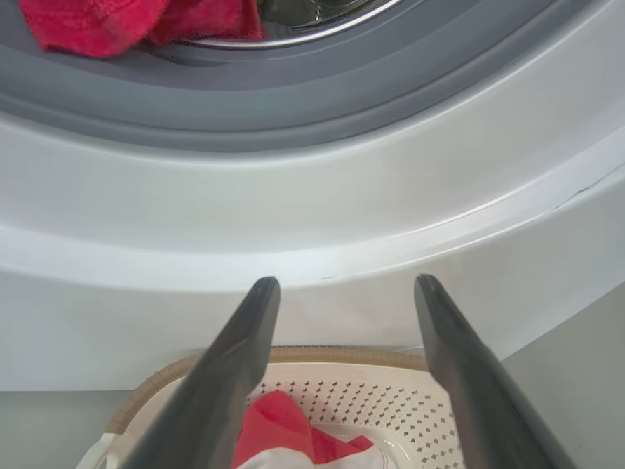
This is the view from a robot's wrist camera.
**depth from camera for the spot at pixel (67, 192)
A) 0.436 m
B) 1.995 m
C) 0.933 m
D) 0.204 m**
D

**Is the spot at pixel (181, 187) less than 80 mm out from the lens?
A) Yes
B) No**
B

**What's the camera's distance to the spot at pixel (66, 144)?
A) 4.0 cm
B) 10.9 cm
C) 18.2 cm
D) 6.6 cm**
C

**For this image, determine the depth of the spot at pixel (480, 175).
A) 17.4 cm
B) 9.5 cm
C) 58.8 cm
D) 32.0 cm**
A

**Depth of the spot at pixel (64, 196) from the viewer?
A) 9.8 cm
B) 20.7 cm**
B

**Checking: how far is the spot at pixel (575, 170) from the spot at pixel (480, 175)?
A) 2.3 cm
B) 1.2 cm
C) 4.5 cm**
C

